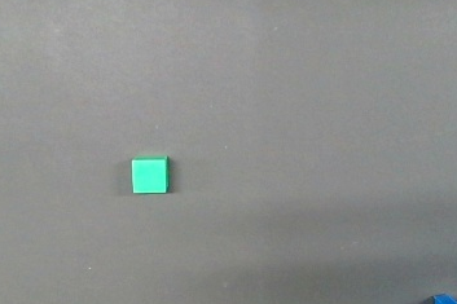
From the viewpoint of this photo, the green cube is 21 inches away.
